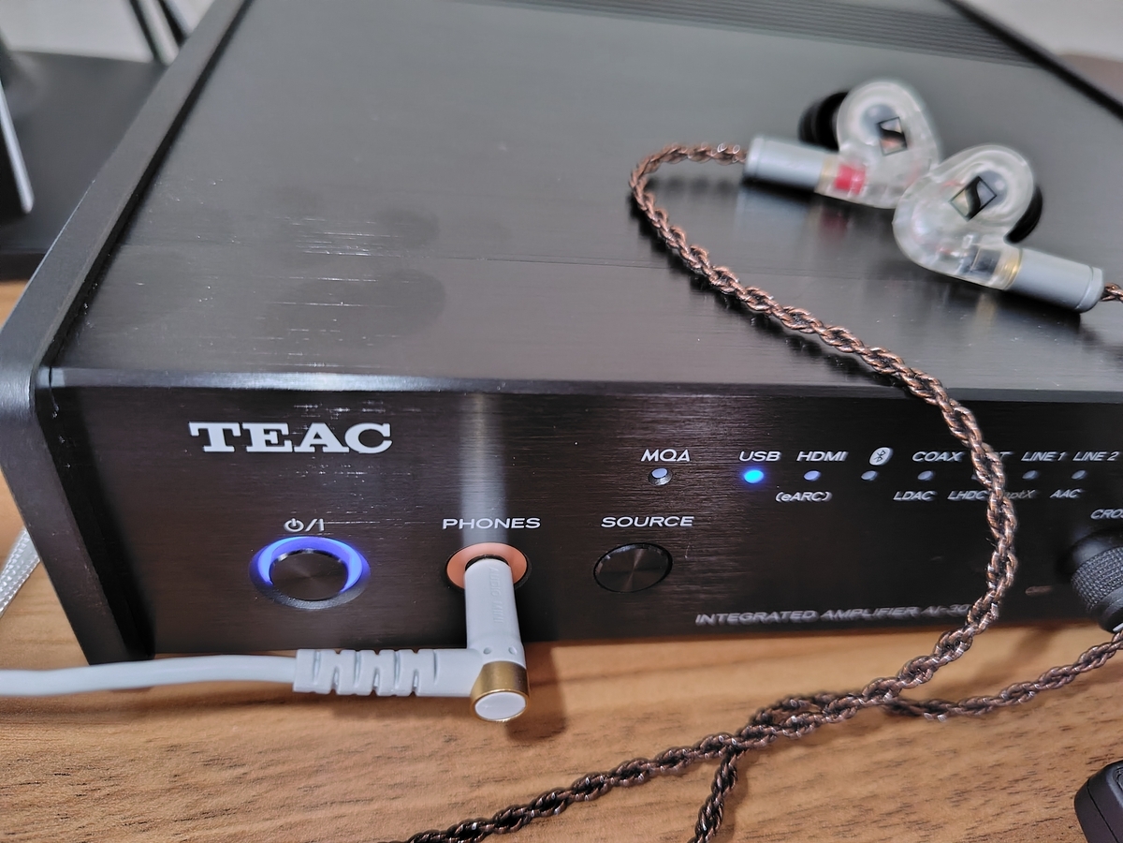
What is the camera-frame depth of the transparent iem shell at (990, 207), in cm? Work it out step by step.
Edge pixels: (893, 215), (1104, 276)
True span across the view ~ 3.4 cm
Span in pixels = sqrt((1104 - 893)**2 + (276 - 215)**2) = 220 px
Focal length ~ 750 px
Distance from the camera = focal length * true span / span in pixels = 750 * 3.4 / 220 = 11.6 cm
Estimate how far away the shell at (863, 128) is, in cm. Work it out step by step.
Edge pixels: (744, 175), (914, 91)
True span across the view ~ 3.3 cm
Span in pixels = sqrt((914 - 744)**2 + (175 - 91)**2) = 190 px
Distance from the camera = focal length * true span / span in pixels = 750 * 3.3 / 190 = 13.0 cm
